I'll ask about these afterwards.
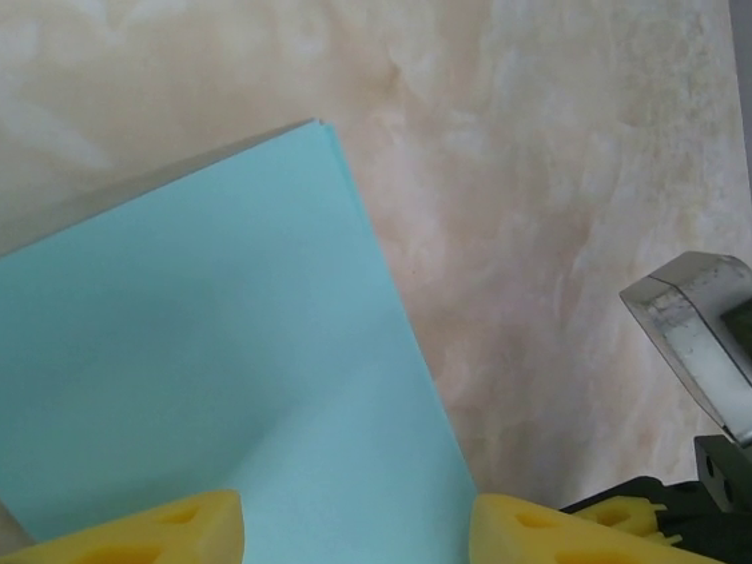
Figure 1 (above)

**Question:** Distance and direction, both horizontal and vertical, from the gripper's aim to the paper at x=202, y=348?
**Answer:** left: 3.1 centimeters, up: 2.2 centimeters

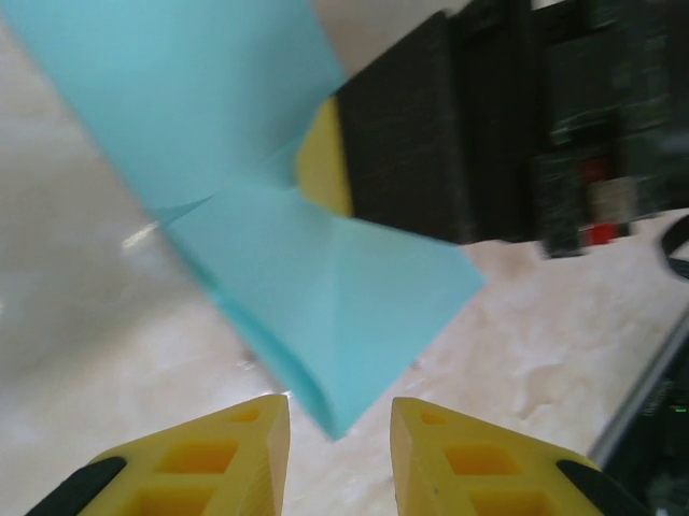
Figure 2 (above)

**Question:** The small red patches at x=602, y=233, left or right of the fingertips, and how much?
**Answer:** right: 5.8 centimeters

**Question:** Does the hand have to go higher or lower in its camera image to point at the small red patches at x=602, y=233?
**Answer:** up

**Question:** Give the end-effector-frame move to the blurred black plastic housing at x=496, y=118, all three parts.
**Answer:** right: 3.6 centimeters, up: 5.9 centimeters, forward: 3.4 centimeters

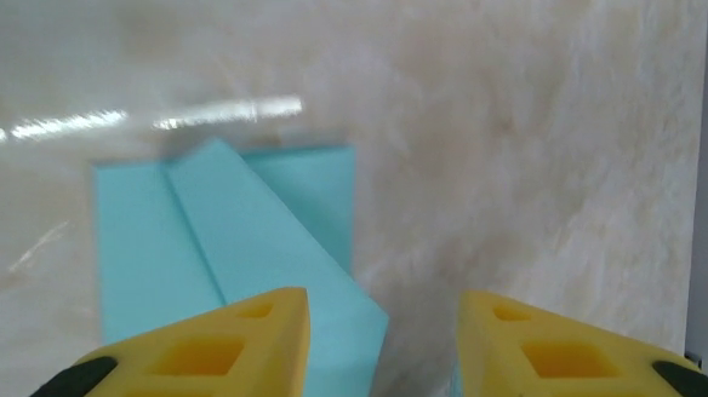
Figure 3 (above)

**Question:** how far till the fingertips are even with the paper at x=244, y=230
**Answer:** 6.9 centimeters

